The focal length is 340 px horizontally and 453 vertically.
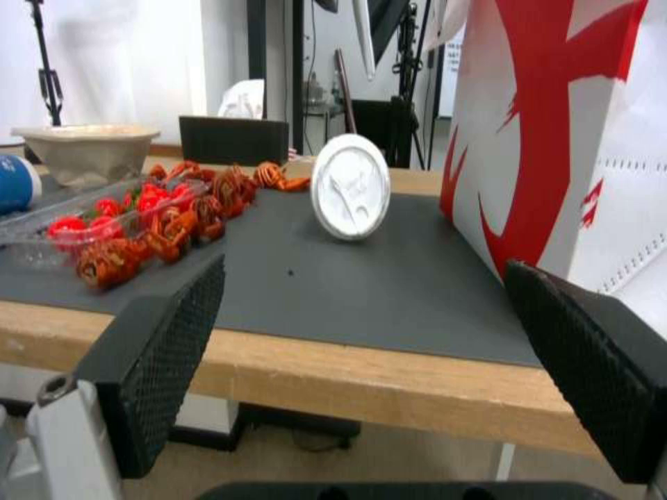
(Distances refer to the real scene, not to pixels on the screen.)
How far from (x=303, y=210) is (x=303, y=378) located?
309 millimetres

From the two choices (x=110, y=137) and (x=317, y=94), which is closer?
(x=110, y=137)

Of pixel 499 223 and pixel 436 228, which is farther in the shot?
pixel 436 228

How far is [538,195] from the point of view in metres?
0.24

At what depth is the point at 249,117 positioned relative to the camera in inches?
31.03

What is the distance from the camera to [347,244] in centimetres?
38.7

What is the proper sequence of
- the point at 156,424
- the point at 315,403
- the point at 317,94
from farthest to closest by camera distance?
the point at 317,94, the point at 315,403, the point at 156,424

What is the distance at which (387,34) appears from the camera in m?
1.29

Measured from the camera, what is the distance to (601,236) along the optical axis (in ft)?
0.68

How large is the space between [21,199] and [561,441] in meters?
0.58

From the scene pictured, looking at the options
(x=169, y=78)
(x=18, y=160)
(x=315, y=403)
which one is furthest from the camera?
(x=169, y=78)

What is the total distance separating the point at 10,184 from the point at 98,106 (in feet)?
1.93

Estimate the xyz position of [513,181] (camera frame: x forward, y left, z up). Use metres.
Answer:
(0.272, -0.145, 0.043)

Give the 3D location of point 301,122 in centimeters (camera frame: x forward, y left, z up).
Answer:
(149.2, 15.1, 43.2)

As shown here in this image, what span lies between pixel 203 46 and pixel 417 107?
2019 mm

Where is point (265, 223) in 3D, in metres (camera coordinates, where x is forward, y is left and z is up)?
(0.434, 0.090, 0.028)

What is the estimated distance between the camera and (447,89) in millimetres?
2416

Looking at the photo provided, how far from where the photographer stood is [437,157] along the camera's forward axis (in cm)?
270.2

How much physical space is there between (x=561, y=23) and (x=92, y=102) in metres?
1.05

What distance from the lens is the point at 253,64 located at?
37.12 inches

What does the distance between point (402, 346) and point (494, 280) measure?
139mm

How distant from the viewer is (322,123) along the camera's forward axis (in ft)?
6.17

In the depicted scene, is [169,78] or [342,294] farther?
[169,78]
